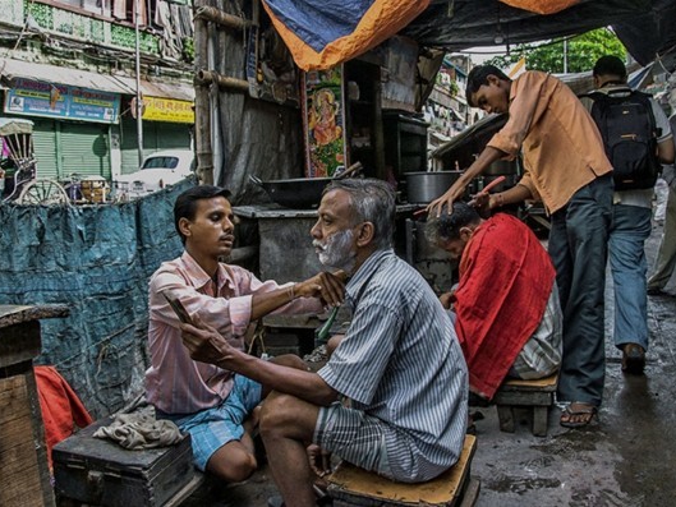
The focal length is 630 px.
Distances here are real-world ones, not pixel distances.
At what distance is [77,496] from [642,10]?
6862 millimetres

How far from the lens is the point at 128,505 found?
8.93 ft

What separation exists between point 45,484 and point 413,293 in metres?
1.42

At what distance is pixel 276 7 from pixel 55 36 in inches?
640

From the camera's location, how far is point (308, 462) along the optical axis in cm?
239

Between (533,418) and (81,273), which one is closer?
(533,418)

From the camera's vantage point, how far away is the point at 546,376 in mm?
3590

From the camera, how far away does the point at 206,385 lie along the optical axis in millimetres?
3137

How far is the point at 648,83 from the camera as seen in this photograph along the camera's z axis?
41.4 feet

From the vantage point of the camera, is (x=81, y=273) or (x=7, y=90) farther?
(x=7, y=90)

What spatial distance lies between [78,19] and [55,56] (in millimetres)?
1463

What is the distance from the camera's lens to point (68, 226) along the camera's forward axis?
4972 millimetres

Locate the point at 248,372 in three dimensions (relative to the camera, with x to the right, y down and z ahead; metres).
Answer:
(-0.33, 0.43, 2.30)

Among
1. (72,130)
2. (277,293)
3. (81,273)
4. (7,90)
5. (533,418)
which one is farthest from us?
(72,130)

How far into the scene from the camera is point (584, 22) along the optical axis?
7137 mm

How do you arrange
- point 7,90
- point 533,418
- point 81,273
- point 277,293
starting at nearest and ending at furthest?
point 277,293 → point 533,418 → point 81,273 → point 7,90

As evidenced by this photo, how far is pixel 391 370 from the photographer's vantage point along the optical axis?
2.35 metres

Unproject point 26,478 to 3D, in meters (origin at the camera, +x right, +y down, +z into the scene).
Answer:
(-1.00, 0.72, 2.01)

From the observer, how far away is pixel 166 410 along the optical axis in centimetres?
312

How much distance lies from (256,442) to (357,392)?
1.32 metres

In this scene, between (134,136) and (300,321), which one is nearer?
(300,321)

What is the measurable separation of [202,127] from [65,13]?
16637 millimetres

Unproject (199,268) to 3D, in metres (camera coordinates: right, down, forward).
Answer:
(-0.70, 0.08, 3.18)
